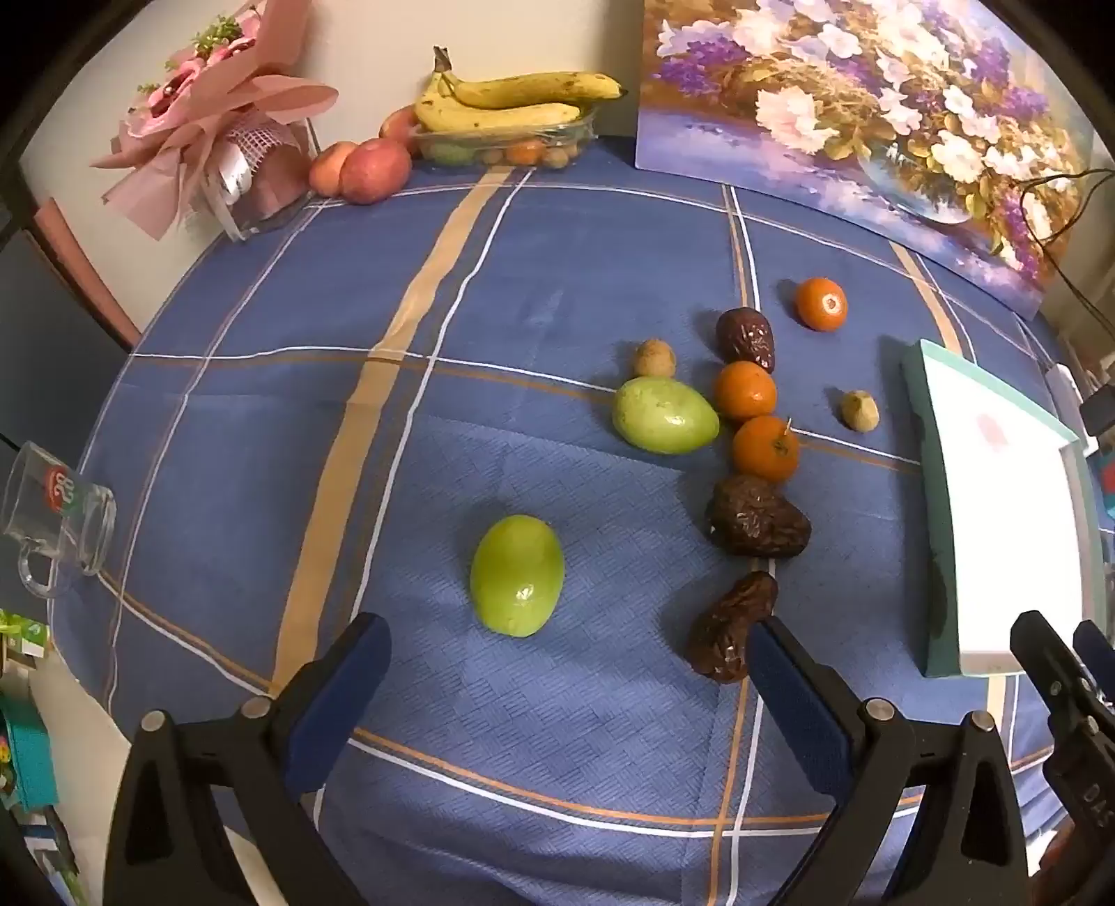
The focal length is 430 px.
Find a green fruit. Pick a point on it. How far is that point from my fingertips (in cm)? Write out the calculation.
Where the fingertips would meet: pixel (563, 600), depth ≈ 13.1 cm
Green fruit: pixel (516, 577), depth ≈ 16.3 cm
Ahead = object depth - fingertip depth = 16.3 - 13.1 = 3.2 cm
Right of the fingertips ≈ -1.8 cm
Down from the fingertips ≈ -0.1 cm
Distance = √(ahead² + right² + down²) = √(3.2² + (-1.8)² + (-0.1)²) = 3.7 cm
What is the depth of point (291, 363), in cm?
24.9
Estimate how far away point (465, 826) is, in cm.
14.6
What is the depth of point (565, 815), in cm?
14.9
